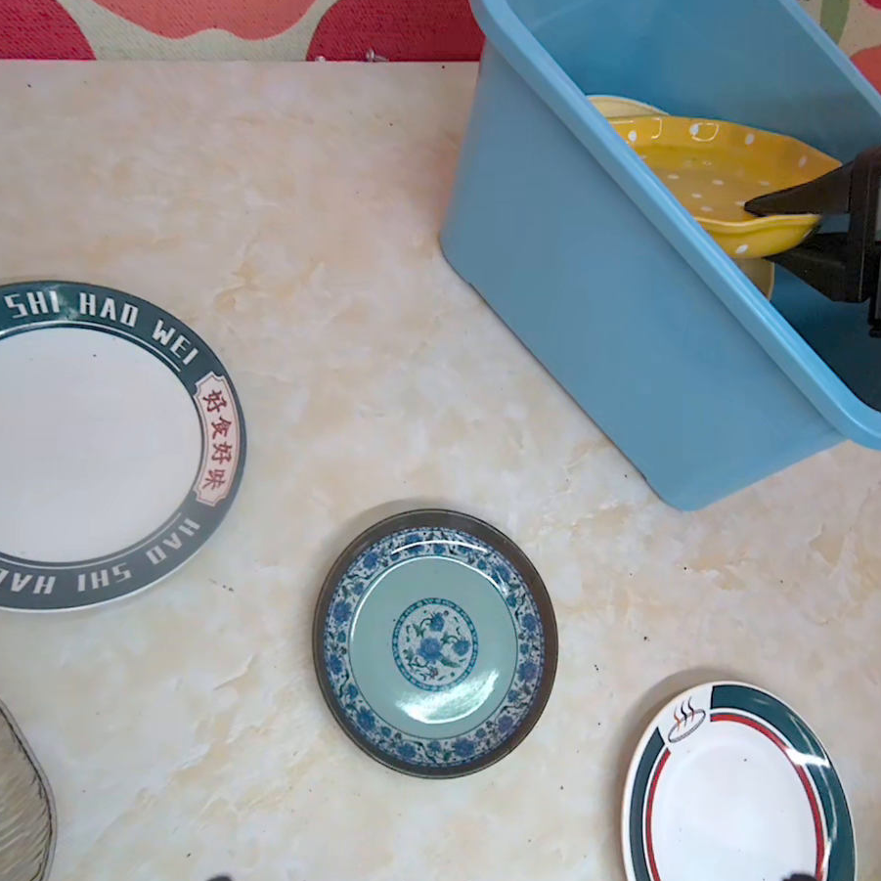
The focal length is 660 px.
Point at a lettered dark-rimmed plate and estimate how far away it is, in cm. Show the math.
Location: (47, 430)
Edge pixels: (30, 283), (62, 609)
Size in pixels = sqrt((62 - 30)^2 + (609 - 283)^2) = 328 px
Actual size: about 17.8 cm
Depth = focal length * actual size / size in pixels = 660 * 17.8 / 328 = 35.8 cm
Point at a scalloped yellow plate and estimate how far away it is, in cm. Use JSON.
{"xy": [718, 161], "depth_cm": 44.8}
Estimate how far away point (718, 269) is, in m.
0.344
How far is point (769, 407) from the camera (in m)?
0.394
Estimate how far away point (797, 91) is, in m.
0.462
